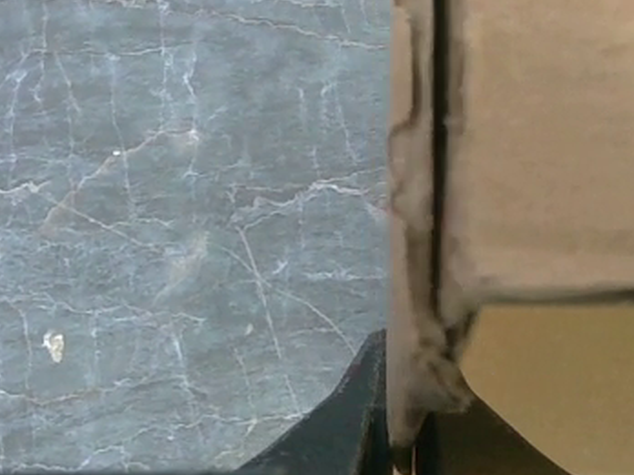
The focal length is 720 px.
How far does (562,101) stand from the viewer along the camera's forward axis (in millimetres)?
78

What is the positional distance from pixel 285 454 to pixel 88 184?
0.196m

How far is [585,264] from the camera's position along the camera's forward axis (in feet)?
0.239

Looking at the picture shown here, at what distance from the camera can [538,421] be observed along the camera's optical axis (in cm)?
21.9

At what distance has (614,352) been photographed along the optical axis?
0.221m

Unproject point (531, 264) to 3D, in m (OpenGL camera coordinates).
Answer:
(0.023, -0.003, -0.075)

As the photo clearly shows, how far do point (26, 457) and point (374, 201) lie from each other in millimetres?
140

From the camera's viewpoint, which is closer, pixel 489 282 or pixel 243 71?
pixel 489 282

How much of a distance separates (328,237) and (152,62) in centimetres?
9.4

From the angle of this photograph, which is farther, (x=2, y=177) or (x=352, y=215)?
(x=2, y=177)

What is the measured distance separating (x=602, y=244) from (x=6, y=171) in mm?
241

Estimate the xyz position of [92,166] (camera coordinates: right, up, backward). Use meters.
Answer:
(-0.078, 0.025, -0.265)

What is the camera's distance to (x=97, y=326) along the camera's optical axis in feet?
0.816

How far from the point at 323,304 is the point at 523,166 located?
0.550 ft

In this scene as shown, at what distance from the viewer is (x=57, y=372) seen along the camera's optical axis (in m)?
0.246

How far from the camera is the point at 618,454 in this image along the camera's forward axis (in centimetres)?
21.3

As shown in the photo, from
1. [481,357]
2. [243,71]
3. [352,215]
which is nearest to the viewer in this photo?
[481,357]

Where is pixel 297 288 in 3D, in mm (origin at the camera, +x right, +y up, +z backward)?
(-6, -17, -243)

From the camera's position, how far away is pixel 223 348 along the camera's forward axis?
0.241 metres

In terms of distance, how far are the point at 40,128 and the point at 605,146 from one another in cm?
23.6

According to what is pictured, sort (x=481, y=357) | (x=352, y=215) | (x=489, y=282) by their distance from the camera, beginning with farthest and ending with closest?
(x=352, y=215) > (x=481, y=357) > (x=489, y=282)

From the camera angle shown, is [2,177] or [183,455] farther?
[2,177]

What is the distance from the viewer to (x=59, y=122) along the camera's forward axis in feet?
0.890
